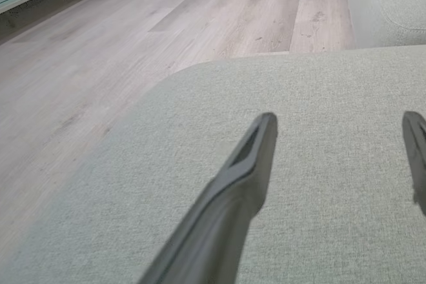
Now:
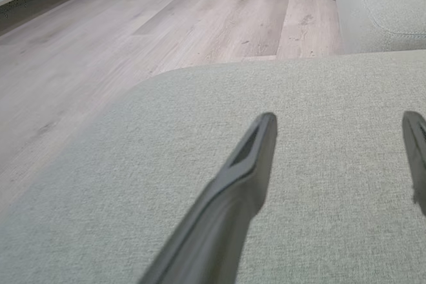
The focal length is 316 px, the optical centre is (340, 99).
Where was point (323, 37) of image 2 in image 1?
[334, 33]
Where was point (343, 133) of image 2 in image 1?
[364, 118]
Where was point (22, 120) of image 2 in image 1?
[47, 113]
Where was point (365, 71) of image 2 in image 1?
[381, 63]
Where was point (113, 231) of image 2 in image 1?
[166, 201]
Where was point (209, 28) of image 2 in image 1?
[223, 25]
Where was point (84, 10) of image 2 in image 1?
[101, 7]
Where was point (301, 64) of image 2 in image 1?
[321, 57]
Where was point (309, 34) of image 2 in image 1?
[321, 30]
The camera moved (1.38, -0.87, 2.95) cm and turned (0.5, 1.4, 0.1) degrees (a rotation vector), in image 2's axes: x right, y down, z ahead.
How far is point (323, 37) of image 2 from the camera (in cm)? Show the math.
Same point in image 1: (334, 33)
Lens distortion: small
Corrected for the turn = (334, 33) rotated by (-0.5, -1.4, -0.1) degrees = (326, 36)
Parallax in x = 326 - 323 = 3 px, too small to triangulate
Estimated depth ≈ 139.0 cm
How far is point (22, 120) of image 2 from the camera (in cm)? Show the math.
Same point in image 1: (47, 113)
Lens distortion: too large to triangulate
Estimated depth ≈ 96.0 cm
